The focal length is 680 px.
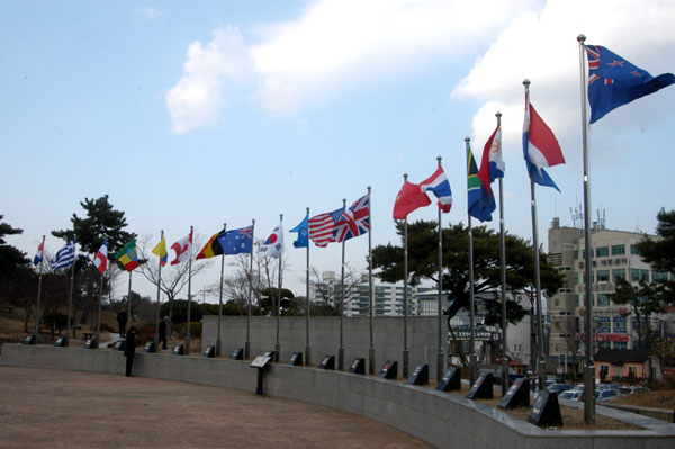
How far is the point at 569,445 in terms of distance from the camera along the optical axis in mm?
7609

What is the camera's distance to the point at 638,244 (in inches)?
1029

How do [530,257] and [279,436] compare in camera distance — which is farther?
[530,257]

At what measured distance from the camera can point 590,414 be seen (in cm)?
900

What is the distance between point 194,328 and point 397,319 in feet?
73.0

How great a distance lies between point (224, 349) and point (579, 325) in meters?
52.6

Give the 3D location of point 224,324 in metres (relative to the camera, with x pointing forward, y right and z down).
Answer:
(26.45, -4.38, 3.88)

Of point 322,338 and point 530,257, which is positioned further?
point 530,257

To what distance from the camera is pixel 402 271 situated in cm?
3631

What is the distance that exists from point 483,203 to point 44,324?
46.1 metres

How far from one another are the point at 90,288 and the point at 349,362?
44.0m

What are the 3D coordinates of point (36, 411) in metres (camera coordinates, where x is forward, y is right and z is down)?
(14.92, -6.57, 4.08)

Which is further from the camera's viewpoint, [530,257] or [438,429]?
[530,257]

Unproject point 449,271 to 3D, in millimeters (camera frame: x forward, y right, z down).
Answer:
(36000, 5898, 2490)

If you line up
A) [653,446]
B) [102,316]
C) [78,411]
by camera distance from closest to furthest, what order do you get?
[653,446] → [78,411] → [102,316]

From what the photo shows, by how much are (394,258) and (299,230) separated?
697 inches

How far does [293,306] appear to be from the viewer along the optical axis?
164ft

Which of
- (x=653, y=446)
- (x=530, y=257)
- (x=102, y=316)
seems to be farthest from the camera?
(x=102, y=316)

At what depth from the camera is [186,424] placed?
1379 centimetres

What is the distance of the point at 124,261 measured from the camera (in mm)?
27594

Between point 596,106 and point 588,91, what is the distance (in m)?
0.26

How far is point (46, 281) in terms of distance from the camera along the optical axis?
170ft

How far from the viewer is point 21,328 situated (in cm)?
5488
